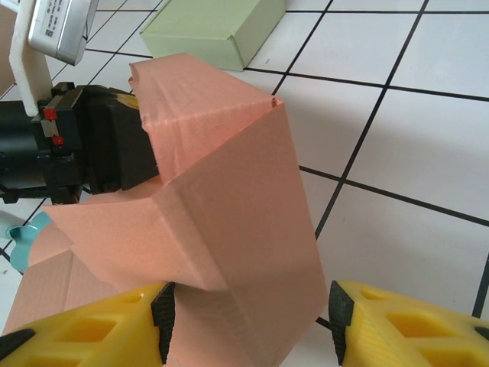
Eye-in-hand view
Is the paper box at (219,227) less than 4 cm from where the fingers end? Yes.
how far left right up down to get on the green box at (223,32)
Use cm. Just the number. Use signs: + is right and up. -2.5, +7.7
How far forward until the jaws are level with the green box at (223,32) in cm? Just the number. 28.5
